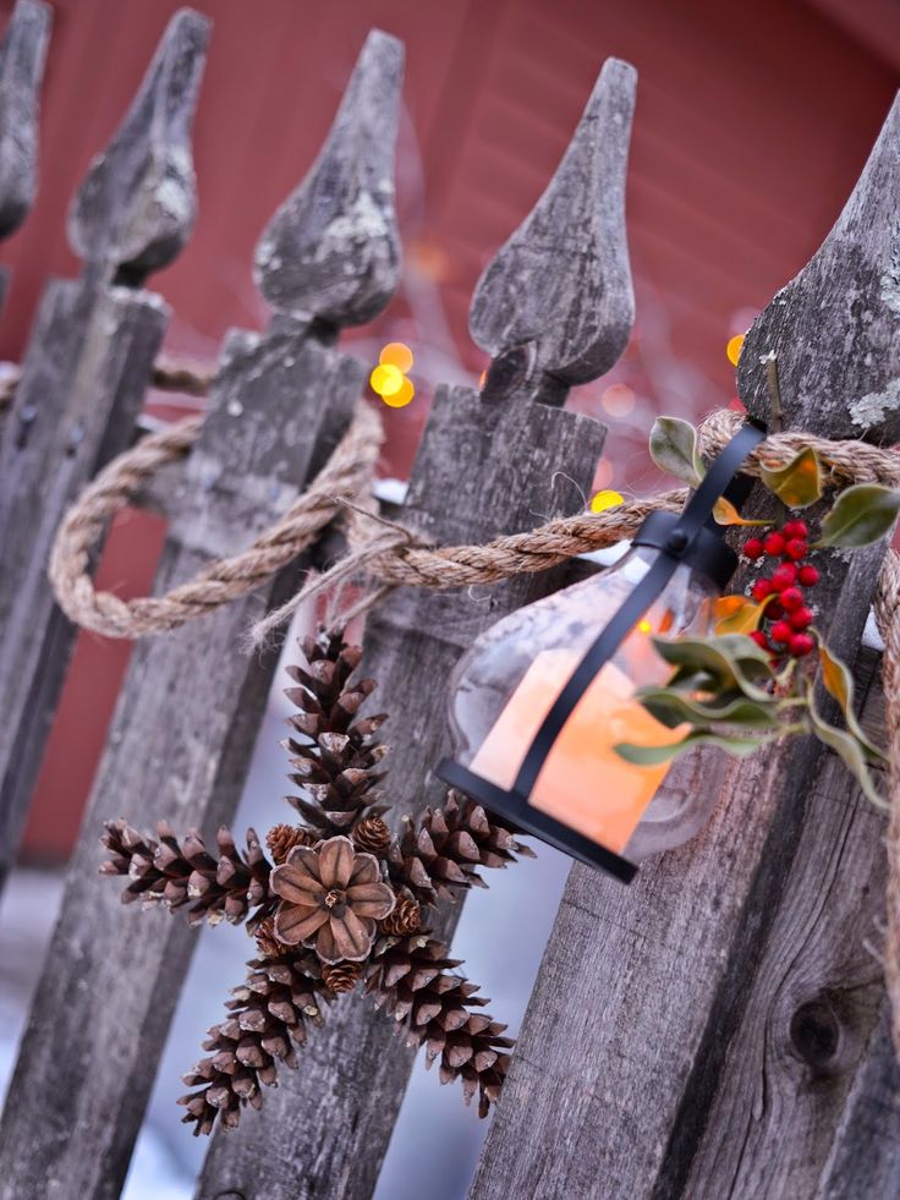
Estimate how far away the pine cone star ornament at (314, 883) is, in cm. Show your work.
Opposite edges: (343, 635), (195, 1134)
Physical span ≈ 30.8 cm
Span in the image = sqrt((343 - 195)^2 + (1134 - 635)^2) = 520 px
Focal length ≈ 1230 px
Distance = focal length * physical span / span in the image = 1230 * 30.8 / 520 = 72.9 cm
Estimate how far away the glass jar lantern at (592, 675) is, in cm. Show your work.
Opposite edges: (751, 420), (588, 867)
Physical span ≈ 23.1 cm
Span in the image = sqrt((751 - 588)^2 + (867 - 420)^2) = 476 px
Distance = focal length * physical span / span in the image = 1230 * 23.1 / 476 = 59.7 cm
